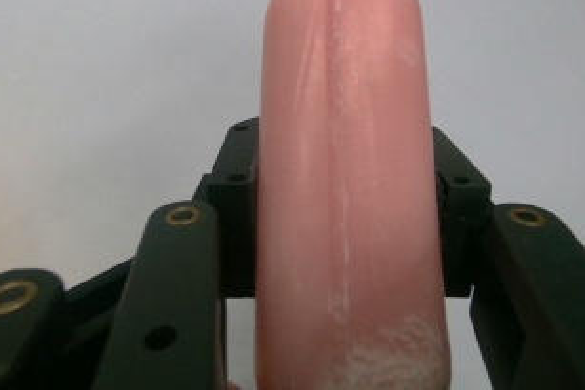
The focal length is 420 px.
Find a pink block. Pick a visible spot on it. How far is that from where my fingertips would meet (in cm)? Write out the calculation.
Where the fingertips would meet: at (323, 144), depth: about 10.8 cm
Pink block: at (351, 297), depth: about 6.9 cm
Ahead = object depth - fingertip depth = 6.9 - 10.8 = -3.9 cm
Right of the fingertips: about 0.3 cm
Down from the fingertips: about 2.7 cm
Total distance = sqrt(ahead^2 + right^2 + down^2) = sqrt((-3.9)^2 + 0.3^2 + 2.7^2) = 4.8 cm
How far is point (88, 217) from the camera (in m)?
0.180
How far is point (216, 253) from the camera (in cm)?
6.7
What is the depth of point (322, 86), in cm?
7.9
